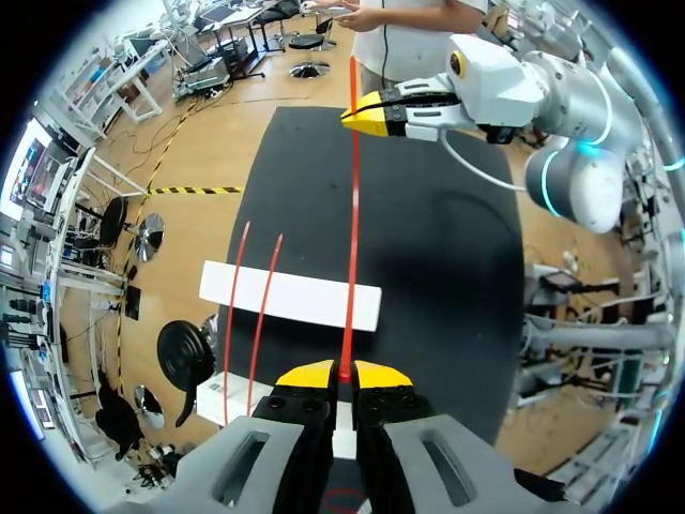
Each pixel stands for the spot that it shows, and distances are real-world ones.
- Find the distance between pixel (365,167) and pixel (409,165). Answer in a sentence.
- I get 0.104m.
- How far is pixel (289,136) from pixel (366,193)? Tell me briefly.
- About 0.247m apart.
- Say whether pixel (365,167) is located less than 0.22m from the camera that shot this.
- no
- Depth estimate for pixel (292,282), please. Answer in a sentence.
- I'd say 0.311m.
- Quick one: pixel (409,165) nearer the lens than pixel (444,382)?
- no
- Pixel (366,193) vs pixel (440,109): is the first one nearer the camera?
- no
